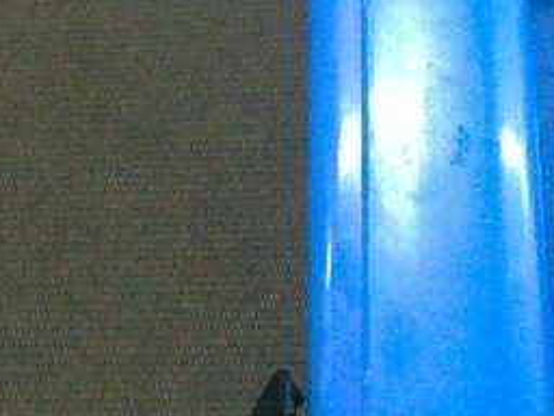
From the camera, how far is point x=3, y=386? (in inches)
9.6 in
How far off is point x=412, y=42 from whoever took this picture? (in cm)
8.0 cm
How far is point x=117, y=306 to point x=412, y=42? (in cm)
18.2 cm
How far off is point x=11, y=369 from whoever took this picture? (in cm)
24.5 cm
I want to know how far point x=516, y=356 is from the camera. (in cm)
7.0 cm
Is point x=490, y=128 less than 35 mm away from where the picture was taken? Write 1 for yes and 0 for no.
0
